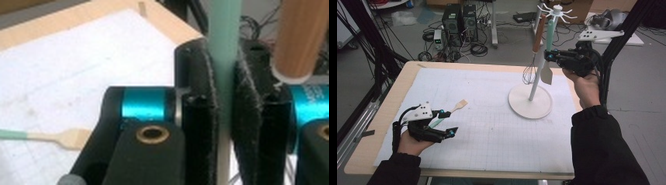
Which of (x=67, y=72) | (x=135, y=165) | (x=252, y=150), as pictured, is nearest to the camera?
(x=135, y=165)

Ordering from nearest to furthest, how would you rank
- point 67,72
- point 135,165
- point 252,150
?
1. point 135,165
2. point 252,150
3. point 67,72

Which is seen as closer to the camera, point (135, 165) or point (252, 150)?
point (135, 165)

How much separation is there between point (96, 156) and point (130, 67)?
1.860ft

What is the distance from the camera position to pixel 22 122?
0.55 meters

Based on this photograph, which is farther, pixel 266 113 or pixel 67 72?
pixel 67 72

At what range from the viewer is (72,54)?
2.193 ft

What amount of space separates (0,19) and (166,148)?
2080 mm

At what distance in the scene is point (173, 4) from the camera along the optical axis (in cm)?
165.0

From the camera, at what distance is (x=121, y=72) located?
629 mm

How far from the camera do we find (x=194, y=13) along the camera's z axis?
1637mm

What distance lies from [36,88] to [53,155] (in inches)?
5.48

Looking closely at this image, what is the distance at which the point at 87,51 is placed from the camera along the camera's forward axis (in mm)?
676

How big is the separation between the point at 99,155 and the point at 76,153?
45.2 cm

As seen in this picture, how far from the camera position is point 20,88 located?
1.993 feet

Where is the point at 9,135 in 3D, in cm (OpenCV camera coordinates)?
(-20.5, 5.6, 53.3)

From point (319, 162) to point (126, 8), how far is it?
30.17 inches

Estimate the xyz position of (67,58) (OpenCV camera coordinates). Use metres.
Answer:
(-0.162, -0.058, 0.660)

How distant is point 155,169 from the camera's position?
6.2 cm

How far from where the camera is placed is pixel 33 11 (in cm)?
201.7

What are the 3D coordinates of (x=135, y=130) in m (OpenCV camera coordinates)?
(-0.005, 0.007, 0.072)

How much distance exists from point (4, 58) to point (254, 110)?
65.4 centimetres

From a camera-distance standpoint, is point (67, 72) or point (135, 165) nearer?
point (135, 165)
